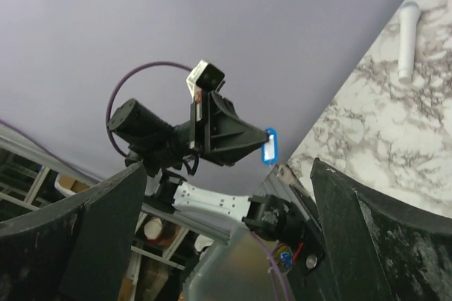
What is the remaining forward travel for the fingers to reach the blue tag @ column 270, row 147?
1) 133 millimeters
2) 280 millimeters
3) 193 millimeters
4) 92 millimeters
1
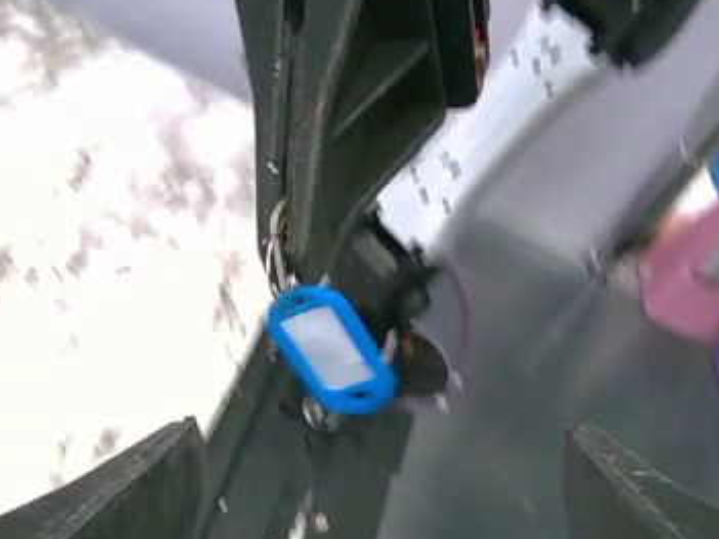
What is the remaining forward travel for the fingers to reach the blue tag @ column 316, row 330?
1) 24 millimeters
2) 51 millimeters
2
